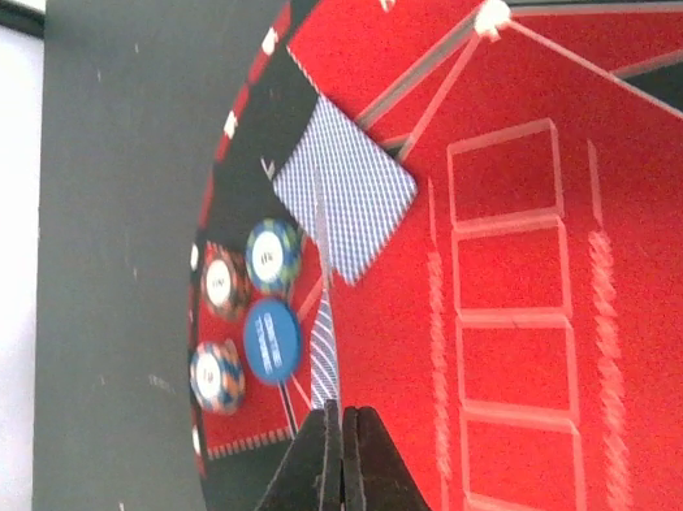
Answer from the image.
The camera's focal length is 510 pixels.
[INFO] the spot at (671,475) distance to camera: 16.1 centimeters
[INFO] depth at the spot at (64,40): 60.3 centimeters
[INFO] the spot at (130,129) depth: 45.5 centimeters
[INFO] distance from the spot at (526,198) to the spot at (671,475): 10.4 centimeters
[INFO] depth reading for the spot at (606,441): 17.4 centimeters
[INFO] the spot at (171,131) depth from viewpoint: 40.1 centimeters
